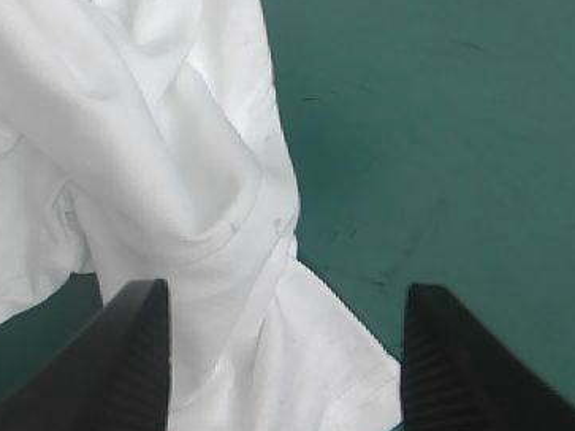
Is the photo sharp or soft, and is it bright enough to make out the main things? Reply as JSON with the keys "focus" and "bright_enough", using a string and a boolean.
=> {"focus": "soft", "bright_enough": true}
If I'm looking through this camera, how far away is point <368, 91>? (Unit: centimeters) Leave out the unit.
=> 25.8
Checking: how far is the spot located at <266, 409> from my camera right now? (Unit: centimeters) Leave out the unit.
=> 25.6
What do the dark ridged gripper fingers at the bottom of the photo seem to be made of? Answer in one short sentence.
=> They seem to be made of black plastic or rubber.
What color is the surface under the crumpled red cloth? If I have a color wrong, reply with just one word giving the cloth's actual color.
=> White
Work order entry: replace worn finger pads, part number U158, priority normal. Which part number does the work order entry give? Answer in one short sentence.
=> The part number given is U158.
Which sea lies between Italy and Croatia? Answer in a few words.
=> The Adriatic Sea
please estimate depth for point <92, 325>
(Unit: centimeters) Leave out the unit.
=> 10.3
